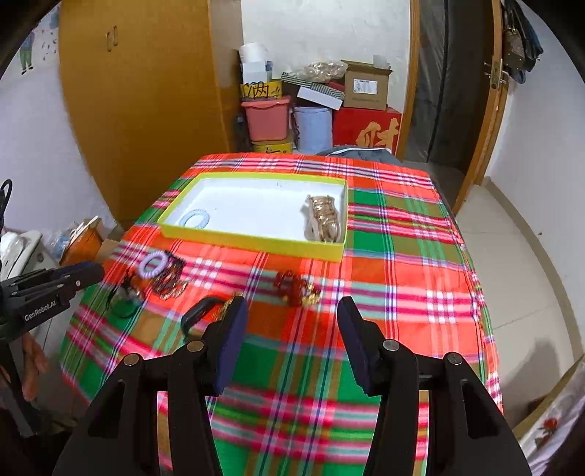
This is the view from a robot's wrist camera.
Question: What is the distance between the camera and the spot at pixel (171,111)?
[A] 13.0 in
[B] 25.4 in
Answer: B

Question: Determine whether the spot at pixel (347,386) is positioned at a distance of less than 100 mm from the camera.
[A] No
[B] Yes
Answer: A

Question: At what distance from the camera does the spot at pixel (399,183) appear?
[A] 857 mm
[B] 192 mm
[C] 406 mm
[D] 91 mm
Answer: C

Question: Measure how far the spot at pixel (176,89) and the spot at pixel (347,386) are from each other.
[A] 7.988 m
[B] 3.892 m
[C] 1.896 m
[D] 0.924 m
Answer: D

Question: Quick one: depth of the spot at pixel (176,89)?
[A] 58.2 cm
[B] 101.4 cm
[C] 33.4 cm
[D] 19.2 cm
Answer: A

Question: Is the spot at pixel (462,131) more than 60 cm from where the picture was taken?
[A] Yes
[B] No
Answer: A

